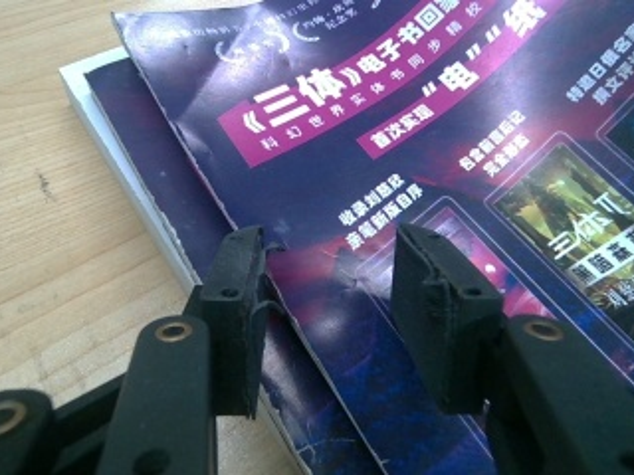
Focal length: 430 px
Along the camera's viewing axis, the point at (432, 32) is 6.7 inches out.
The camera depth at the point at (157, 46) is 5.6 inches.
The point at (492, 250) has a depth from the camera of 4.1 inches.
From where the picture was taken, the point at (375, 117) is about 5.5 inches away.
From the look of it, the point at (94, 406) is 2.3 inches from the camera.
In this image, the depth of the point at (627, 268) is roughly 4.1 inches.
The point at (197, 274) is at a depth of 3.8 inches.
The real-world distance between the point at (375, 117) and the point at (432, 32) is approximately 2.3 inches.
